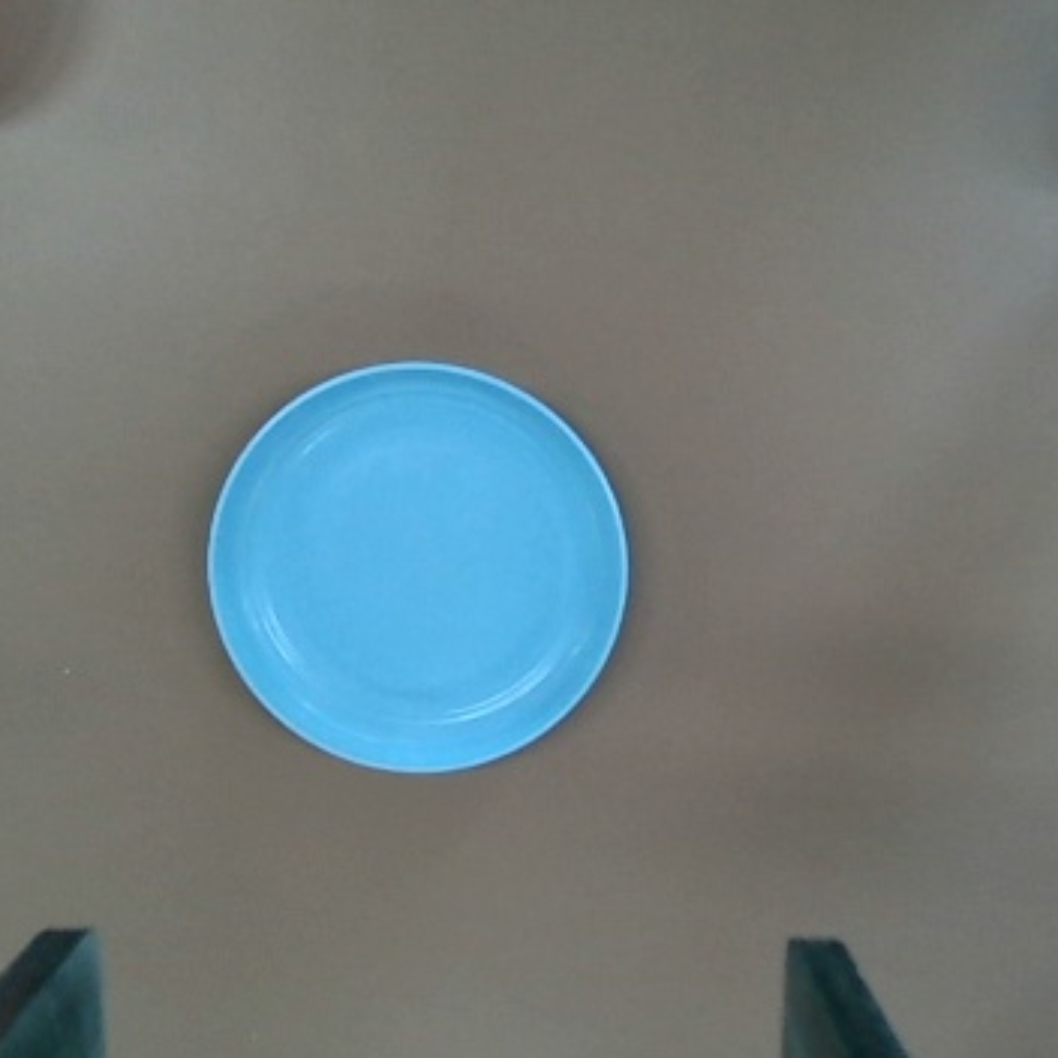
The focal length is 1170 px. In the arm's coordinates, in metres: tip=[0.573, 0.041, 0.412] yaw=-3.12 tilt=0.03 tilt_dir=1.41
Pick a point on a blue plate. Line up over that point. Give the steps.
Blue plate: pixel (419, 566)
Where the gripper would land: (504, 544)
Error right in the image ≈ -0.042 m
Error up in the image ≈ -0.011 m
Image right, in the arm's axes = (cos(yaw), sin(yaw)) = (cos(-3.12), sin(-3.12)) = (-1.000, -0.022)
Image up, in the arm's axes = (-sin(yaw), cos(yaw)) = (0.022, -1.000)
Move = error right × image right + error up × image up = -0.042 × (-1.000, -0.022) + (-0.011) × (0.022, -1.000) = (0.042, 0.012) m
Goal = tip + move = (0.573, 0.041) + (0.042, 0.012) = (0.615, 0.053) m
Distance to move = √(0.042² + 0.012²) = 0.044 m
Lined up before moving (within 0.02 m)? 0.044 ≥ 0.02, so no
